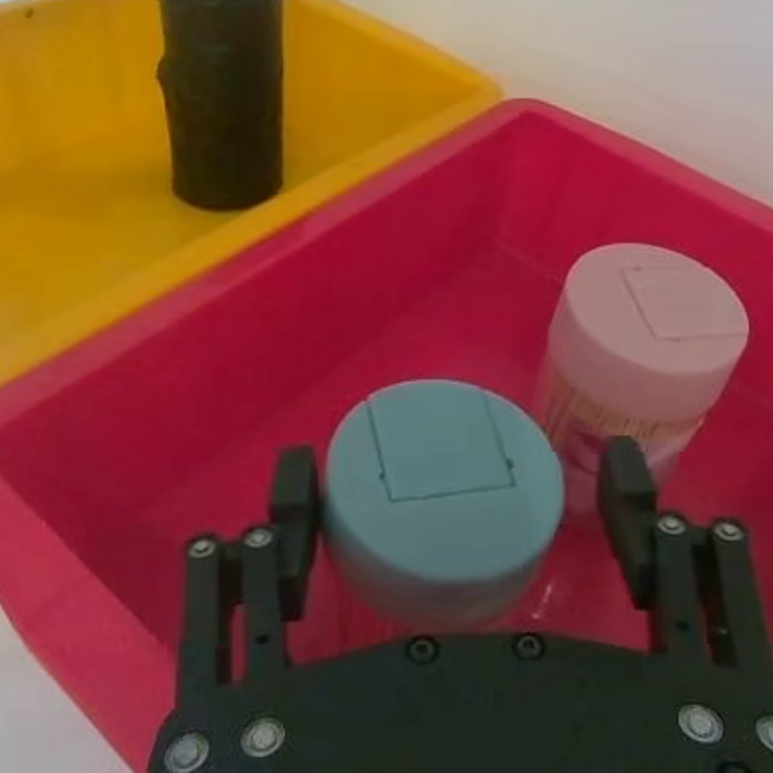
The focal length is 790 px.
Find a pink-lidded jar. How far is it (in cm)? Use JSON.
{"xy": [647, 348], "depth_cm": 19.8}
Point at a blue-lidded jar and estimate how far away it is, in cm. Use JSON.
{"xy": [440, 494], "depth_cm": 15.4}
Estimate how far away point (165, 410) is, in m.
0.219
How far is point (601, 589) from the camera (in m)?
0.234
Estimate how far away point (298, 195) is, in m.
0.248
